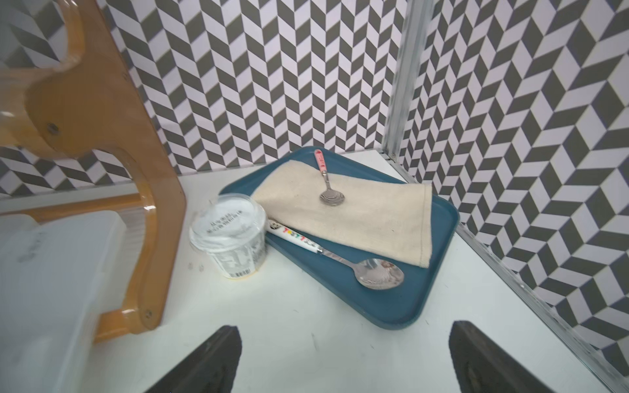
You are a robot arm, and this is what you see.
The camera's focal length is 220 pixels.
Give the horizontal offset in the image from the fingertips to the dark blue tray @ (391, 307). (Unit: centimeters) No need to be exact. Just the number. Positive means right. 6
How far must the end effector move forward until its tips are level with the dark blue tray @ (391, 307), in centimeters? No need to be exact. Just the number. 9
Where is the beige cloth @ (381, 220) left-right relative to the gripper fingers, and how far, in centimeters? No need to be exact. Just the number. Positive means right. 7
